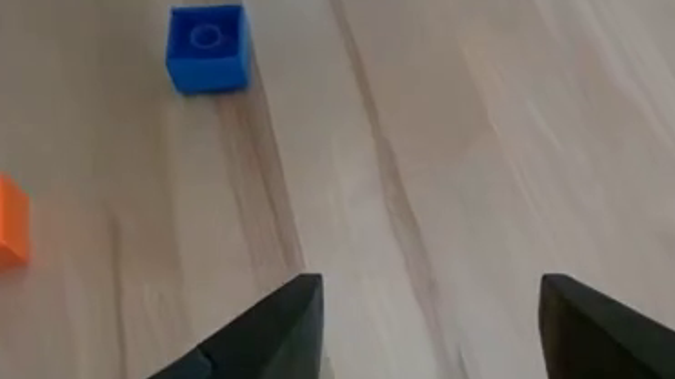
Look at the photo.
Query: Grasp planning: width of the small blue block at <208, 50>? (Unit: centimeters)
Result: 3.4
Query: So how far away from us is the small blue block at <208, 50> in this picture? (Unit: centimeters)
Result: 24.9
